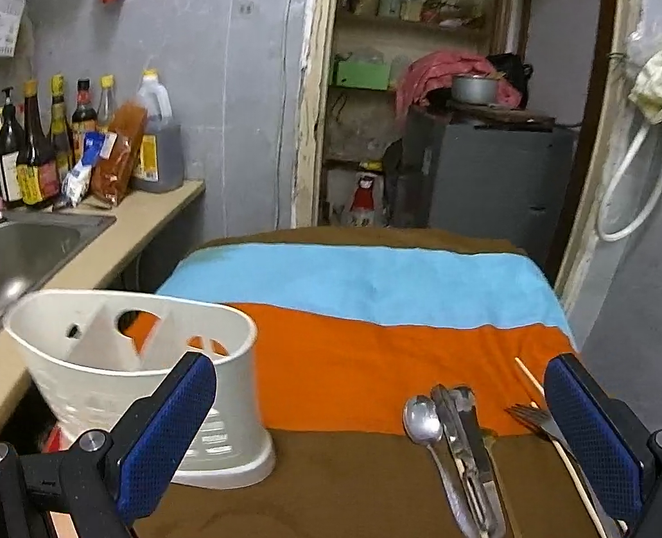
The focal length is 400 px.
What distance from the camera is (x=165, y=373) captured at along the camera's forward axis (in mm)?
193

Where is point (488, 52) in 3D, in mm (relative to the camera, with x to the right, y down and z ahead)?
(793, -1126, 1713)

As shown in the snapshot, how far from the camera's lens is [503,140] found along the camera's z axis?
1107 mm

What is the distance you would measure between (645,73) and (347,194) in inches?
65.50

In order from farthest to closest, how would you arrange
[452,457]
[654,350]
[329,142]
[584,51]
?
[329,142], [584,51], [654,350], [452,457]

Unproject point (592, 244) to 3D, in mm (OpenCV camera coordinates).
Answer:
(665, -54, 854)

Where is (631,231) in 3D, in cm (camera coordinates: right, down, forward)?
(70.2, -8.0, 73.2)

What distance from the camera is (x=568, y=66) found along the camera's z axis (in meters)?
1.139

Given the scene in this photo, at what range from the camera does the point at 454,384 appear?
361 mm

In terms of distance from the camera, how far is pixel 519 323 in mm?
440

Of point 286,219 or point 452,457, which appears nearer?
point 452,457

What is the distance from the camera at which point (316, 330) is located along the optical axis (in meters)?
0.414

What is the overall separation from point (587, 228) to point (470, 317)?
0.651 meters

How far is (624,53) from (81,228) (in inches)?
46.66

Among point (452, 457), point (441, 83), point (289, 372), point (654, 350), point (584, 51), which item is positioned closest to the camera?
point (452, 457)

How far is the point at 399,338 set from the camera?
419mm

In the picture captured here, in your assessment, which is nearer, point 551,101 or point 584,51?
point 584,51

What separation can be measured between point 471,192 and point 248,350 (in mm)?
1126

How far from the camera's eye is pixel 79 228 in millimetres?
608

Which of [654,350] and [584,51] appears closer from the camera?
[654,350]

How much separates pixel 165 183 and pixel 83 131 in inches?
10.17

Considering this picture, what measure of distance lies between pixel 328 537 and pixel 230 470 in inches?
3.24

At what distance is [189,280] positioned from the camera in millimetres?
479
